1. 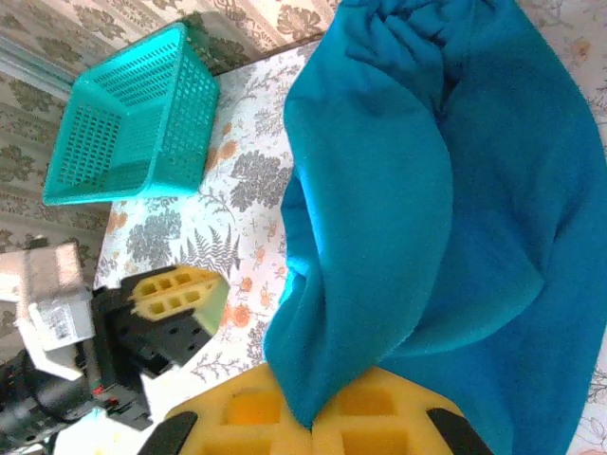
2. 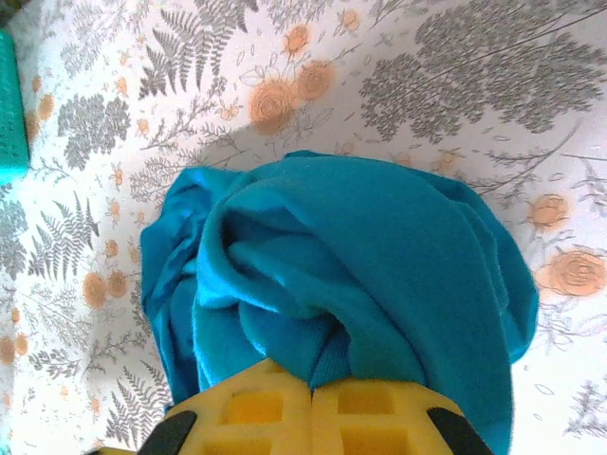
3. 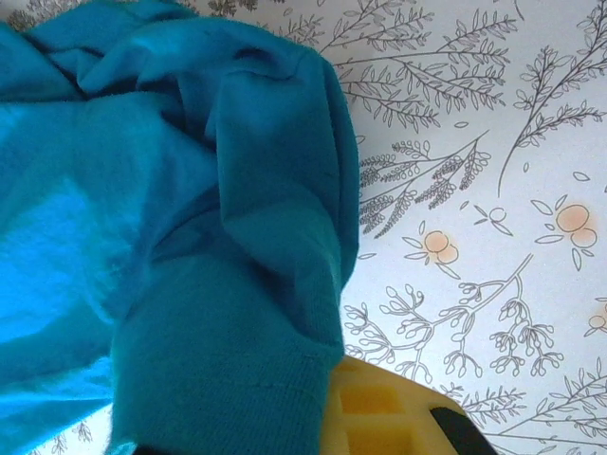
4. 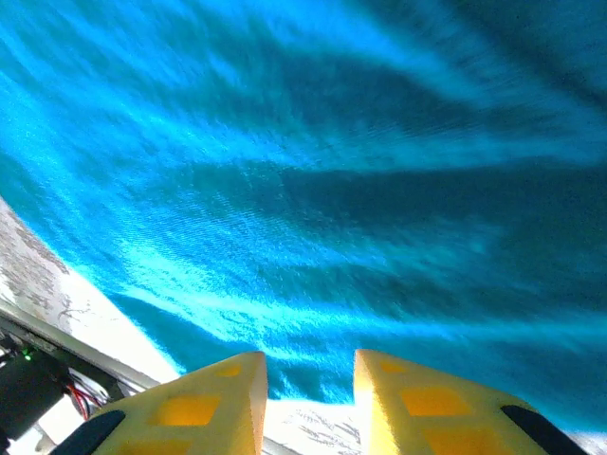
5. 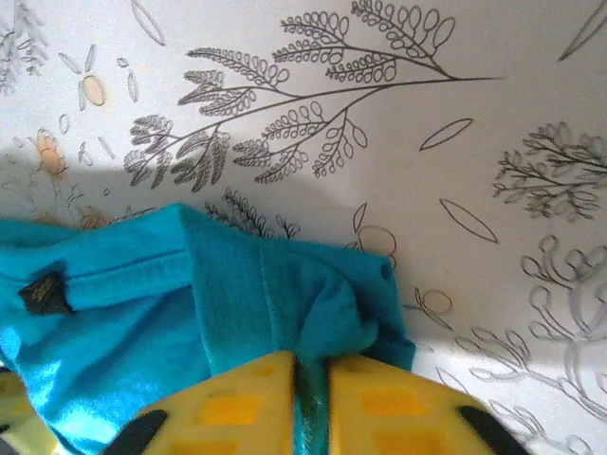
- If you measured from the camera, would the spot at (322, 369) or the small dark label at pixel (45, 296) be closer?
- The spot at (322, 369)
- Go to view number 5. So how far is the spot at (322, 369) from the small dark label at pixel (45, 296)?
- 3.9 in
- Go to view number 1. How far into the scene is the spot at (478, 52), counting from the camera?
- 13.5 in
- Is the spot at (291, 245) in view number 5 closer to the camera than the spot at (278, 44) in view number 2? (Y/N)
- Y
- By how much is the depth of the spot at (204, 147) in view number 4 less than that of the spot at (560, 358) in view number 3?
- 2.1 in
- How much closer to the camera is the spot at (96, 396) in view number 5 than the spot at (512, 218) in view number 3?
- 1.5 in
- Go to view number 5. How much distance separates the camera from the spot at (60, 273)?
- 5.0 in
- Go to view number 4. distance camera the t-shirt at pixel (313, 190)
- 4.1 in
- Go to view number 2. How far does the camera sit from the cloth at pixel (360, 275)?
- 3.2 in
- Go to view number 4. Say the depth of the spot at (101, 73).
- 4.6 in
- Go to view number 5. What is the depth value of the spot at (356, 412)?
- 2.5 in
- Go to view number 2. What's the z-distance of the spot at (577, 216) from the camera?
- 8.4 in
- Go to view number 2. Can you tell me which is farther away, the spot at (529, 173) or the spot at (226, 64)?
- The spot at (226, 64)
